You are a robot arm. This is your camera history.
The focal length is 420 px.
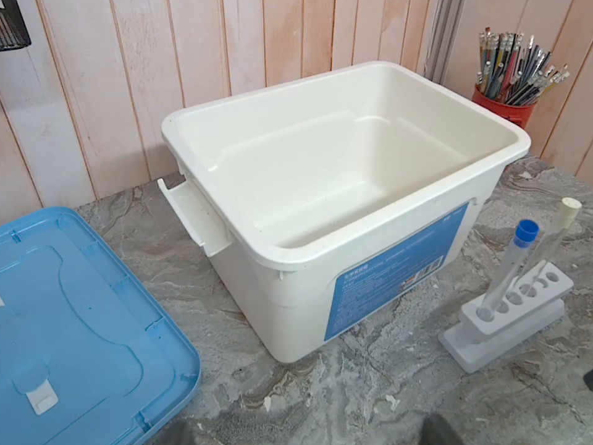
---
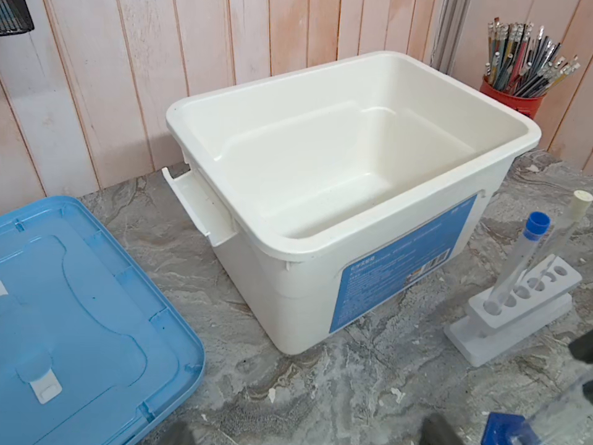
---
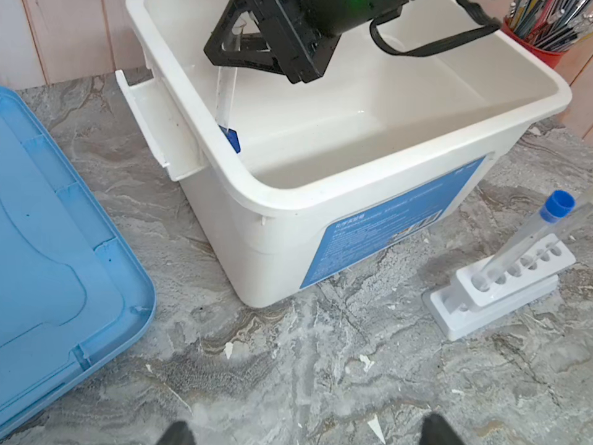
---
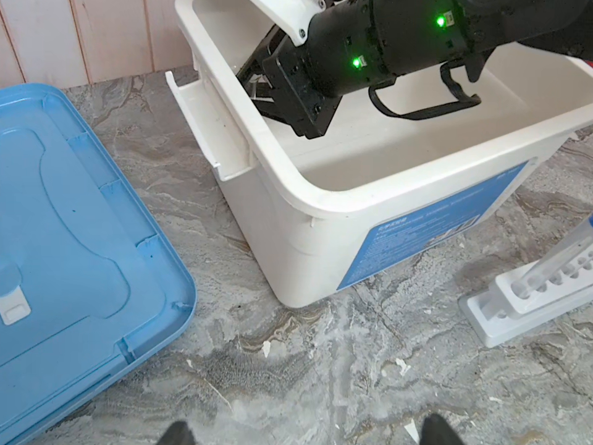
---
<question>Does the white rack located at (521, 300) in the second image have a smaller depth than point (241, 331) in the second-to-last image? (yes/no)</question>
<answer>no</answer>
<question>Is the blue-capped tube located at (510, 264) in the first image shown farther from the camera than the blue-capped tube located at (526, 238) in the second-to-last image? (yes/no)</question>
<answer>yes</answer>
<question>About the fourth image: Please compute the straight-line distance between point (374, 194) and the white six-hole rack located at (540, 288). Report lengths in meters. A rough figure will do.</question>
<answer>0.23</answer>
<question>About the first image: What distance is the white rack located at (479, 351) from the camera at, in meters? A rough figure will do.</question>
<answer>0.43</answer>
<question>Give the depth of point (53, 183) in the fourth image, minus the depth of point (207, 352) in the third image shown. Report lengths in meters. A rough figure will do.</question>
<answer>0.06</answer>
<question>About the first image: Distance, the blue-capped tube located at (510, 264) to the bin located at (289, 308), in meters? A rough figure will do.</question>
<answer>0.19</answer>
